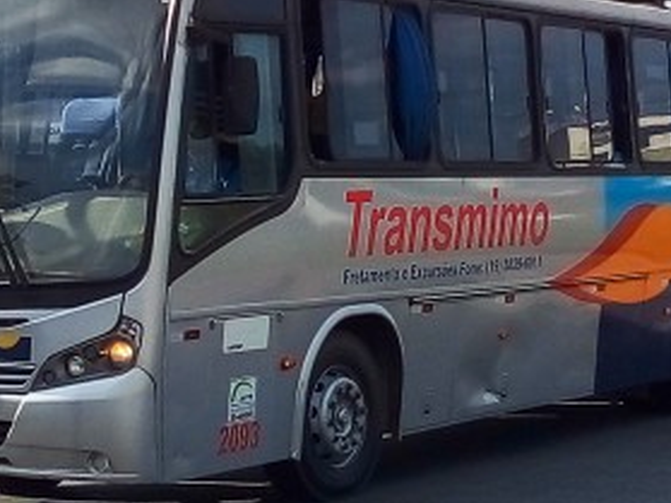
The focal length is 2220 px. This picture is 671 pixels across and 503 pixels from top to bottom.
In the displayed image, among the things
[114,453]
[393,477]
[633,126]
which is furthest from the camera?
[633,126]

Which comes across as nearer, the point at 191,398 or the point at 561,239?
the point at 191,398

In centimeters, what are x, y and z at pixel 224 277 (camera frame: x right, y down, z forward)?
(-56, 13, 1121)

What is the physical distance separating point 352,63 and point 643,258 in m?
4.54

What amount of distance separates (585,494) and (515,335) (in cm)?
208

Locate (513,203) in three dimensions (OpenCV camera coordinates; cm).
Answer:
(115, -31, 1438)

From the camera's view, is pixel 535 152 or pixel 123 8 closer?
pixel 123 8

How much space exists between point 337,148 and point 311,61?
51 cm

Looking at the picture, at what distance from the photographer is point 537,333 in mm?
14767

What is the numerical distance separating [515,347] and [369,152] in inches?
93.8

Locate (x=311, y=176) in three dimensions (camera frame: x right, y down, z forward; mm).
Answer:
(-130, -403, 11986)

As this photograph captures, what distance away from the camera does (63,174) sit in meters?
10.8

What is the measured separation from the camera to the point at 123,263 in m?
10.7

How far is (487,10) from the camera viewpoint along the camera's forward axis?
14.3 meters

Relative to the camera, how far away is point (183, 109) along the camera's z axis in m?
10.9

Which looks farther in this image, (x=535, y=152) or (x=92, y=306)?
(x=535, y=152)

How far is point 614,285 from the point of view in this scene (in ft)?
52.4

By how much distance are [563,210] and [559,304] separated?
636 mm

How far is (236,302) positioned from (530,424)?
6.02 meters

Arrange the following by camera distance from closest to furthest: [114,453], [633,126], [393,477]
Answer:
[114,453] → [393,477] → [633,126]

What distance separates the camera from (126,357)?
1061 centimetres

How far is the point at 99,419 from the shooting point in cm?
1056

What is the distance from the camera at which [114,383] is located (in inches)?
417
